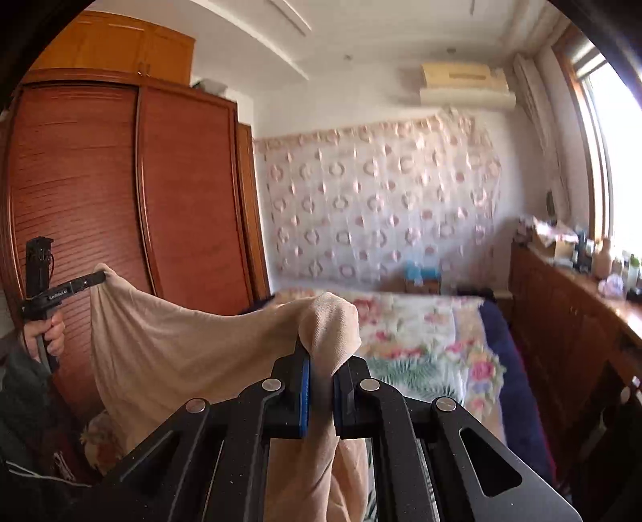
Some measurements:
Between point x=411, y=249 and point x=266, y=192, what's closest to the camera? Point x=411, y=249
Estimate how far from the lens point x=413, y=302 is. 4.6 feet
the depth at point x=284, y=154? 7.2 feet
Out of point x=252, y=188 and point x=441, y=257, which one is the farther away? Point x=252, y=188
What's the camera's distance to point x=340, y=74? 5.8 feet
